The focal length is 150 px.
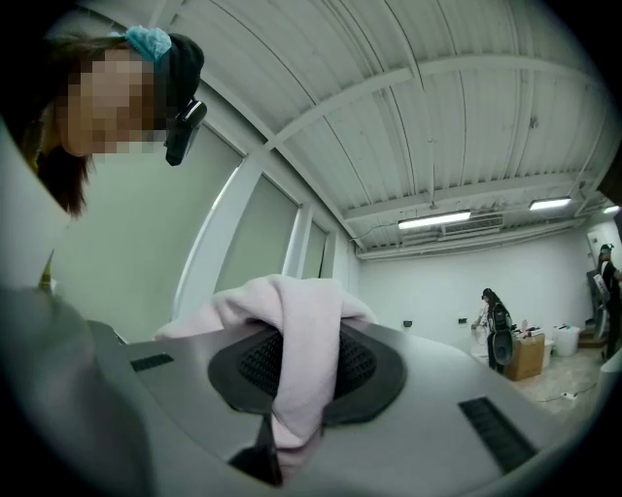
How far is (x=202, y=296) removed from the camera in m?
0.842

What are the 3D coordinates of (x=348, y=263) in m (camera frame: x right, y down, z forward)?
(0.713, 0.378, 2.917)

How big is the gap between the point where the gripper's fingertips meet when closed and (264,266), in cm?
150.8

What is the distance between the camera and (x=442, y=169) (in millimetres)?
1411

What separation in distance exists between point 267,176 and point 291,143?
488mm

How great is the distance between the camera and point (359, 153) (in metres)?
1.563

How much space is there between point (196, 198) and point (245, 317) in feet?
4.603

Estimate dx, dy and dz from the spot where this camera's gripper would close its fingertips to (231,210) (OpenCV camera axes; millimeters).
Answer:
(-668, -342, 1008)

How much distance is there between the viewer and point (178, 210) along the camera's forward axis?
2.947 ft

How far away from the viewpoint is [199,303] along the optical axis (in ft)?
2.673

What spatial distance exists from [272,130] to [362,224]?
2.255m

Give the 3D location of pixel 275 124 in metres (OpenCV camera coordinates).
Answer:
(-0.418, -1.338, 1.342)

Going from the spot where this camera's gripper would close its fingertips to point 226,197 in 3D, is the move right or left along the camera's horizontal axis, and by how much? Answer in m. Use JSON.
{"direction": "left", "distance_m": 0.705}

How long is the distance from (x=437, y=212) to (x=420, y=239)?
0.813 m

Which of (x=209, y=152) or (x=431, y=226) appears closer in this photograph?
(x=209, y=152)

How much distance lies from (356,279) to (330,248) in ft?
3.798

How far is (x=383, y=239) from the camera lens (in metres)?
3.236

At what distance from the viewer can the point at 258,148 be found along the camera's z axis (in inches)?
54.76

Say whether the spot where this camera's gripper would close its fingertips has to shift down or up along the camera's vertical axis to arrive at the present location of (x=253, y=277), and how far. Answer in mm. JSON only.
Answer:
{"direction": "down", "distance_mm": 266}

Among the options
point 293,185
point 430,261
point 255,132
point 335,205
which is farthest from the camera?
point 430,261

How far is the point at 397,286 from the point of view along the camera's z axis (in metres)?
2.855

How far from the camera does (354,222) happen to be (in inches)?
109.86

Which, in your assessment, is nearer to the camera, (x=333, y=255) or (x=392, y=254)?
(x=333, y=255)

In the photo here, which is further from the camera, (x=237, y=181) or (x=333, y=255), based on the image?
(x=333, y=255)

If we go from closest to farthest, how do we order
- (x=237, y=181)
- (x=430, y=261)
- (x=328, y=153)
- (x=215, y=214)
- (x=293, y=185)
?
(x=215, y=214)
(x=237, y=181)
(x=328, y=153)
(x=293, y=185)
(x=430, y=261)

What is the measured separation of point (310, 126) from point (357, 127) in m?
0.498

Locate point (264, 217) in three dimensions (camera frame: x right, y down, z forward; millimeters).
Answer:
(-543, -304, 1596)
